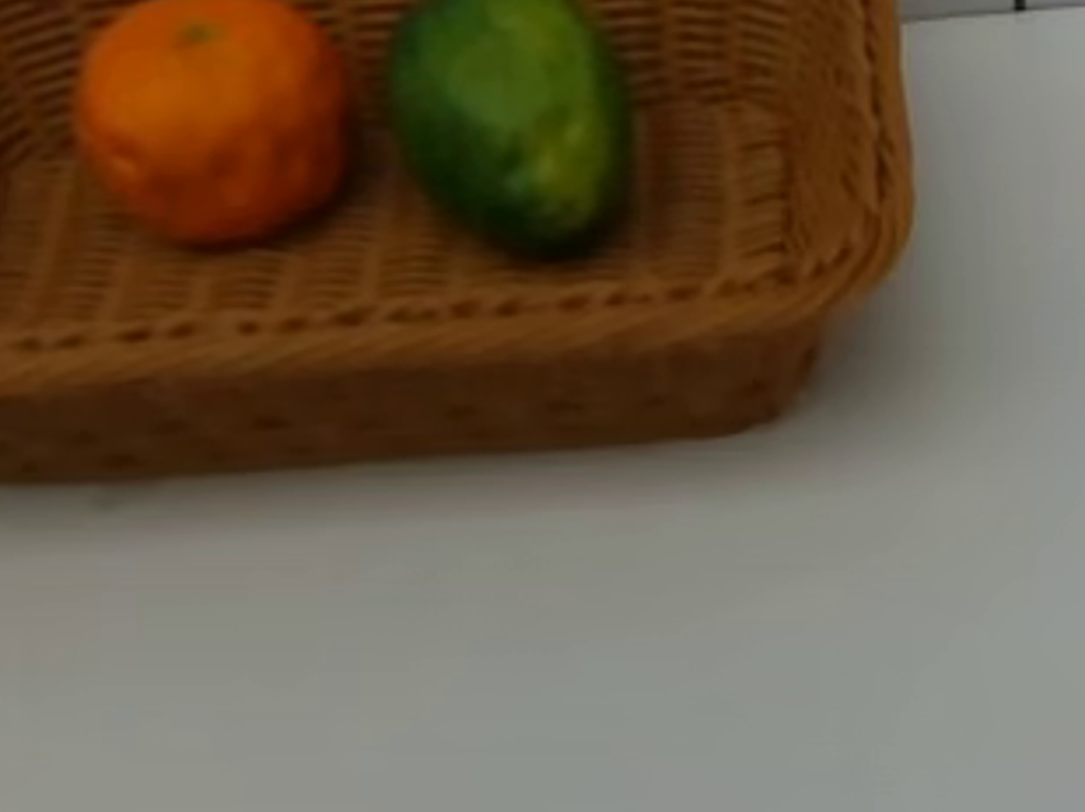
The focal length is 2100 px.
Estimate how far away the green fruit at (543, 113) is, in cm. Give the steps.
Actual size ≈ 6.4 cm
Opposite edges: (393, 113), (631, 113)
Apparent size = 631 − 393 = 238 px
Depth = focal length × actual size / apparent size = 2100 × 6.4 / 238 = 56.5 cm
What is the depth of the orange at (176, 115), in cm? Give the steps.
Actual size ≈ 7.1 cm
Opposite edges: (75, 115), (344, 115)
Apparent size = 344 − 75 = 269 px
Depth = focal length × actual size / apparent size = 2100 × 7.1 / 269 = 55.4 cm
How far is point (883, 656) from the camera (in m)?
0.48
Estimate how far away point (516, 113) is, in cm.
55.5
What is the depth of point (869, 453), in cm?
53.0
